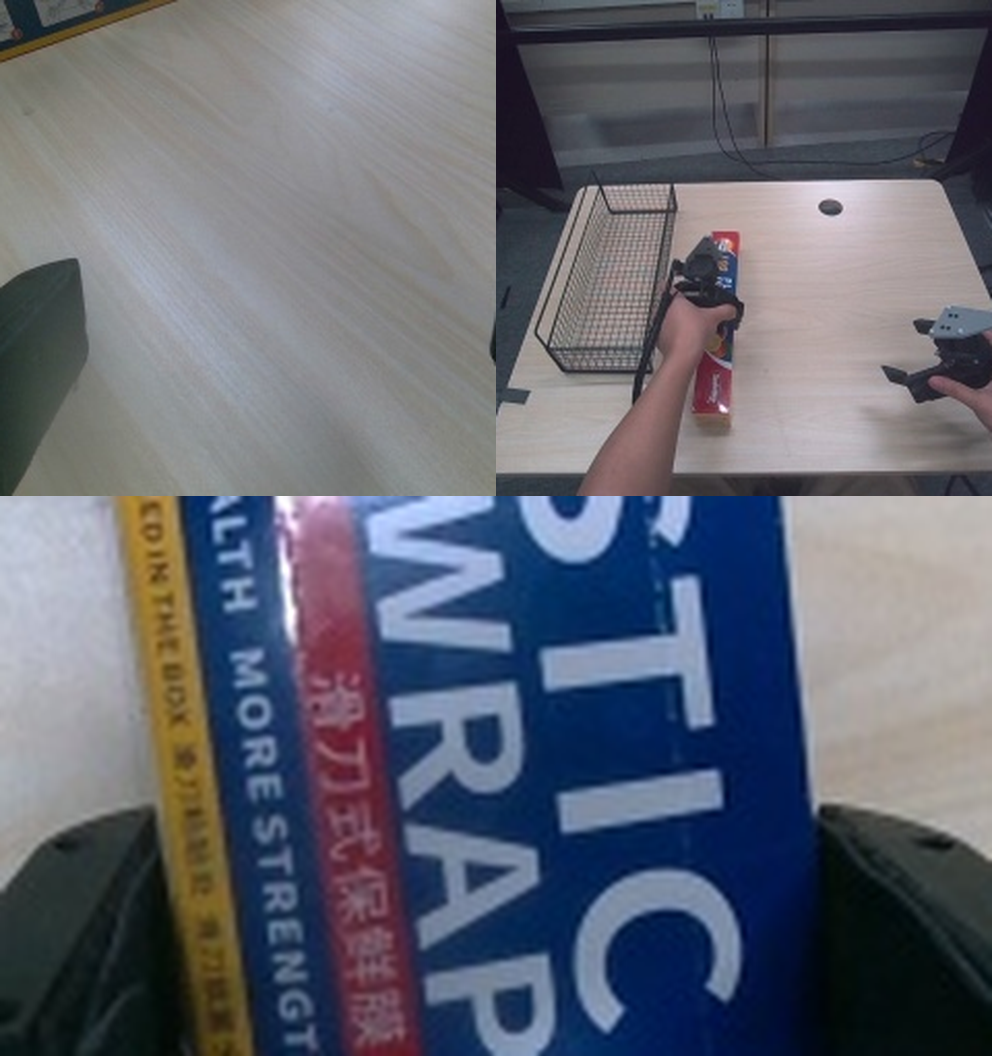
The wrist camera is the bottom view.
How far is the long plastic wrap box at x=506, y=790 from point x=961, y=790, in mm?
94
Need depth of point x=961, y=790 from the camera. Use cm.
16.1
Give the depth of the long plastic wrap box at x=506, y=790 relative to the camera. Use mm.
87
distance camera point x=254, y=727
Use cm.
8.5
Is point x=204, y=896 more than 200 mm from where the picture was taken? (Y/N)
N.
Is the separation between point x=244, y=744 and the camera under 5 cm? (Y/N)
N.
